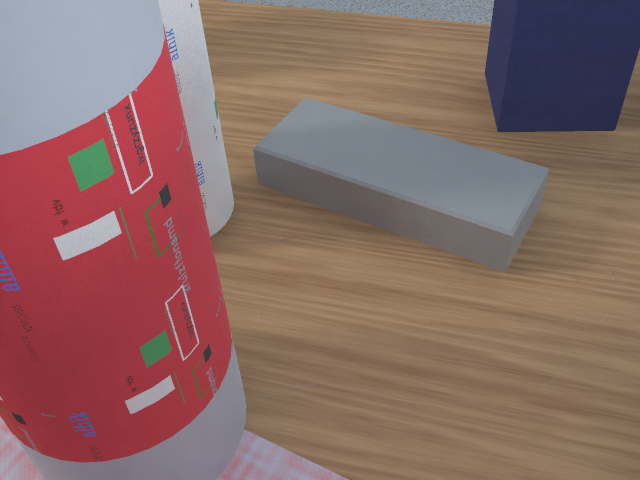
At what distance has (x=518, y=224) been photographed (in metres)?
0.29

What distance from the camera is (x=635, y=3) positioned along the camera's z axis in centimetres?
32.2

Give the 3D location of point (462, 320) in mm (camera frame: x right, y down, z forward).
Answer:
(58, 33, 289)

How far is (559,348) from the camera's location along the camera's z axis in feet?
0.91

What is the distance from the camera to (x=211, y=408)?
0.731ft

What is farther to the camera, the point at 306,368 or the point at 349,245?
the point at 349,245

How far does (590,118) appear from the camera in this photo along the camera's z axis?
1.202 ft

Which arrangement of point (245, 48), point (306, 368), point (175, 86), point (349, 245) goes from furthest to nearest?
point (245, 48) > point (349, 245) > point (306, 368) > point (175, 86)

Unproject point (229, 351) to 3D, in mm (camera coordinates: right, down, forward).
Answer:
(-29, 36, 229)

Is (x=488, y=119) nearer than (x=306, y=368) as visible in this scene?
No

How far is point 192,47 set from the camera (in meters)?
0.27

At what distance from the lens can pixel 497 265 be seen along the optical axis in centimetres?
30.4

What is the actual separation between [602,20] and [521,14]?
0.04 m

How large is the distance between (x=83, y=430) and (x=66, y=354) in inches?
1.34

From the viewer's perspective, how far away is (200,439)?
22.5 cm

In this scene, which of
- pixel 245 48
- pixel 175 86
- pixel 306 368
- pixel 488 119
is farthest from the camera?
pixel 245 48

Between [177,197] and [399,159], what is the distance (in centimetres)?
17.1

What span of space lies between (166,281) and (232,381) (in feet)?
0.23

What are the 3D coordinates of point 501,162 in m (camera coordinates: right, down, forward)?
(0.081, -0.035, 0.320)

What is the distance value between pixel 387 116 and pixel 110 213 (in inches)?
10.19

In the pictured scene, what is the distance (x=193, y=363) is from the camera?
0.20 m

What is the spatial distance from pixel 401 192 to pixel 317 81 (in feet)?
0.45

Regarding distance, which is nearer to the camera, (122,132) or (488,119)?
(122,132)
